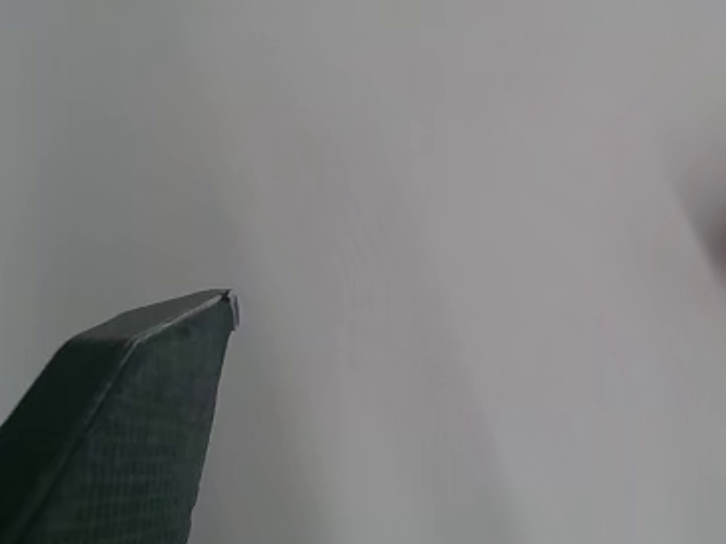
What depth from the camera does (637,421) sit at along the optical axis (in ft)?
0.720

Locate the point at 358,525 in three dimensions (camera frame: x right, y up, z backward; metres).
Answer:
(-0.001, -0.069, -0.217)

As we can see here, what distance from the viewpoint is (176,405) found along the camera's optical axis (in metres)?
0.085

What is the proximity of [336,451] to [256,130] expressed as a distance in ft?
0.373

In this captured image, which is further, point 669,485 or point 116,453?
point 669,485

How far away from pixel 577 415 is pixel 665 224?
0.069 meters

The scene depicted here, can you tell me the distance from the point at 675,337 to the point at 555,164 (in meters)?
0.069

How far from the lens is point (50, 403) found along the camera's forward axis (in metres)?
0.069

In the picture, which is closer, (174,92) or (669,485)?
(669,485)

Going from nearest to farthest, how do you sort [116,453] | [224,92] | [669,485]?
[116,453]
[669,485]
[224,92]

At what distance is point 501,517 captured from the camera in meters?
0.214

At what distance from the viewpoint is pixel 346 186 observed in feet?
0.859

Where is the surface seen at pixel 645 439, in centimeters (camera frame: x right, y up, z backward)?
(8.0, -4.7, -21.7)

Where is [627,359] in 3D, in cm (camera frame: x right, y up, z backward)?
(7.8, -2.6, -22.7)

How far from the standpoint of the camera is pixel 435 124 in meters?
0.268

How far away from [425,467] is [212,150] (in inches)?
5.04

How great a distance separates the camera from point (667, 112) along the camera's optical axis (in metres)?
0.259

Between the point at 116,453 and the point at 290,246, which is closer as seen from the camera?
the point at 116,453

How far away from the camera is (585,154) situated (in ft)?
0.841

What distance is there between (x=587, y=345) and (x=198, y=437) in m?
0.163

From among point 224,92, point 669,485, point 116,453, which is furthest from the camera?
point 224,92

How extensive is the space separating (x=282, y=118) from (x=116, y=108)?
59 millimetres

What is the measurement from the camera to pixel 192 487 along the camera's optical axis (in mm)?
91
